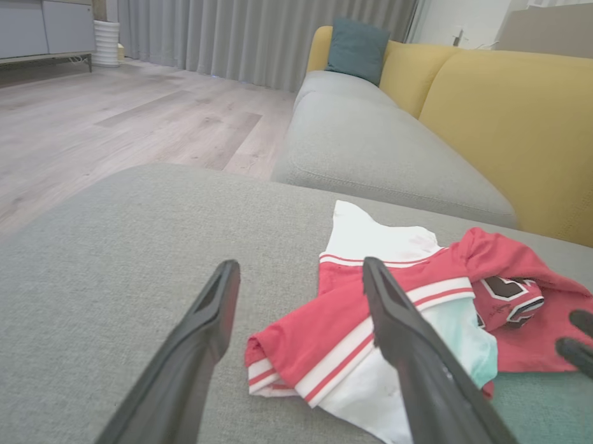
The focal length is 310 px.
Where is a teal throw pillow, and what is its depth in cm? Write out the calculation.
Position in the image: (360, 39)
Edge pixels: (330, 45), (382, 56)
Size in the image = √((382 - 330)² + (56 - 45)²) = 53 px
Physical size ≈ 42.6 cm
Distance = focal length × physical size / size in the image = 310 × 42.6 / 53 = 249.2 cm
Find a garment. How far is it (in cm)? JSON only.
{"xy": [314, 360], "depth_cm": 19.7}
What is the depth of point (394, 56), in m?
2.261
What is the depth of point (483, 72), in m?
1.043
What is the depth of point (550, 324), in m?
0.269
